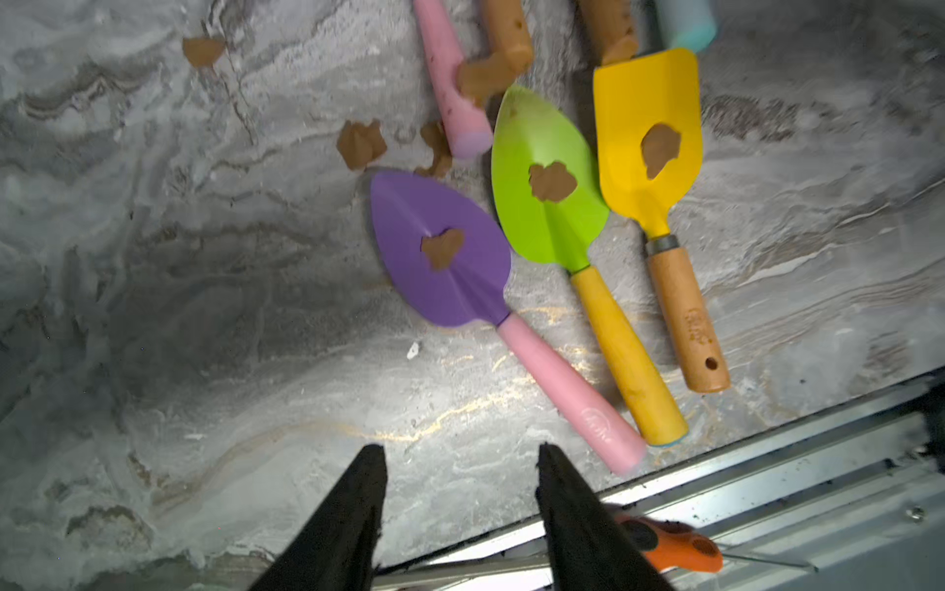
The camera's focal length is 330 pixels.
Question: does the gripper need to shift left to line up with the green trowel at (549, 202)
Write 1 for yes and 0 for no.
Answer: 0

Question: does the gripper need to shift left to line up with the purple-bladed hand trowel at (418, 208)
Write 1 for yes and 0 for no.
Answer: 1

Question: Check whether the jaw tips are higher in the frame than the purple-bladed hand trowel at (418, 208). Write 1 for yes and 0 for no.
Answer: 0.

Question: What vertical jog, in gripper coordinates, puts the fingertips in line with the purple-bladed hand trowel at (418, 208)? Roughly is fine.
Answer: The gripper should go 3cm up.

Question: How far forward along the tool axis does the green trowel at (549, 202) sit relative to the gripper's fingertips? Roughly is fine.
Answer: 15cm more.

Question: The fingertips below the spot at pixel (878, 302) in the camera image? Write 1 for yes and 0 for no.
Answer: 1.

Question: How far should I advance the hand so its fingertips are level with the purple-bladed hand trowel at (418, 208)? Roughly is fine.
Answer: 14cm ahead.

